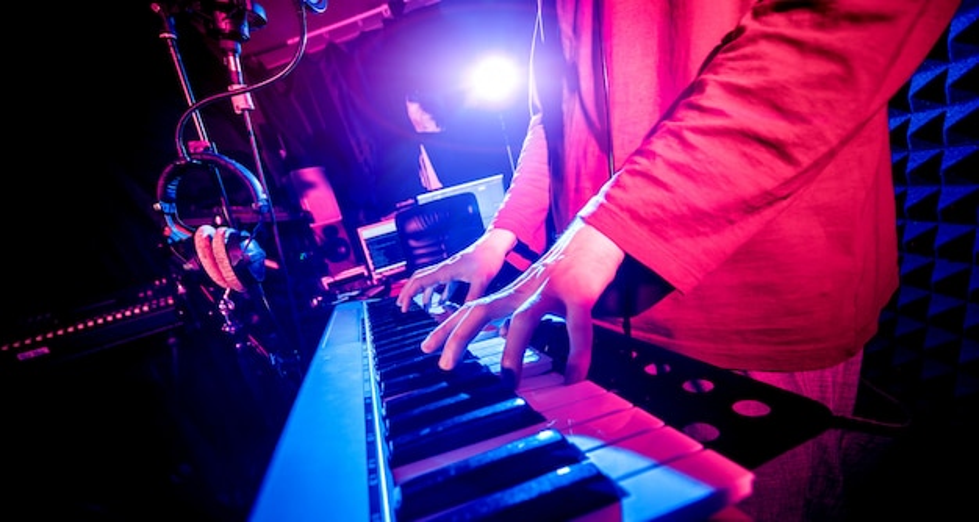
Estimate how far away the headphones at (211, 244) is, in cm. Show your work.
Edges: (218, 153), (218, 286)
Physical size ≈ 14.8 cm
Apparent size = 286 − 153 = 133 px
Focal length ≈ 480 px
Depth = focal length × physical size ÷ apparent size = 480 × 14.8 ÷ 133 = 53.4 cm
